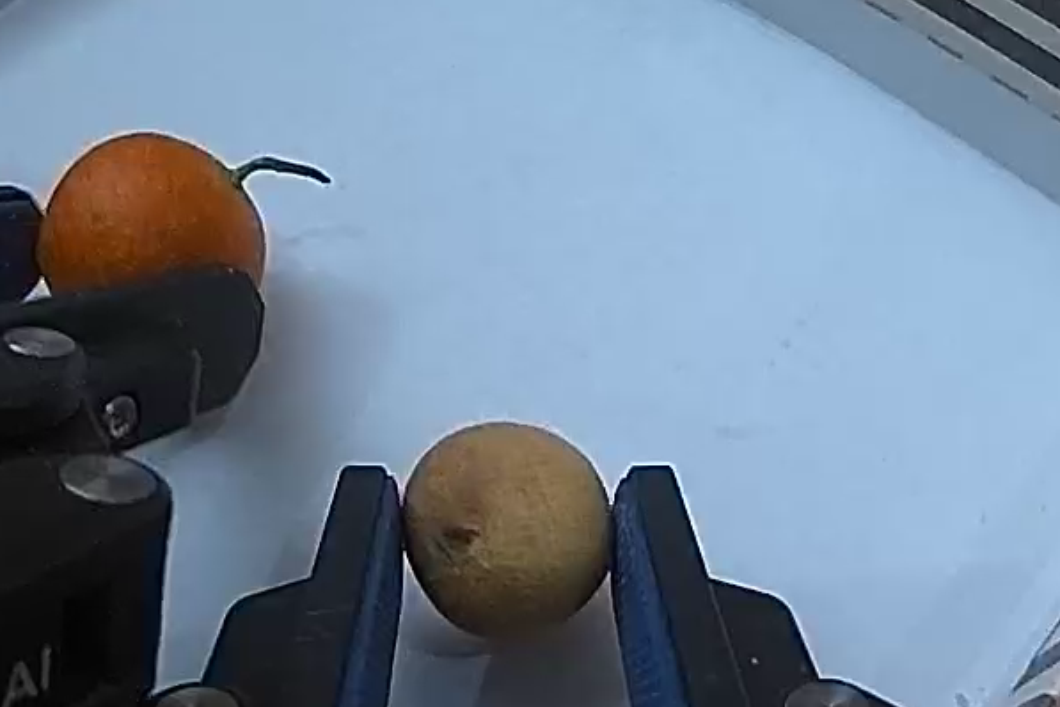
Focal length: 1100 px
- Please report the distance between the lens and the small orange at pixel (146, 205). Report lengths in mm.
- It's roughly 139 millimetres from the lens.
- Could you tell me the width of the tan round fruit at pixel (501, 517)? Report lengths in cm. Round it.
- Roughly 2 centimetres.
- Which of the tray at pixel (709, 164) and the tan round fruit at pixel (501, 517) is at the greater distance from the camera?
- The farther one is the tray.
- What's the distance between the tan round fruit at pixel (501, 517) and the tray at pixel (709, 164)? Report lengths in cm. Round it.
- Estimated: 8 centimetres.
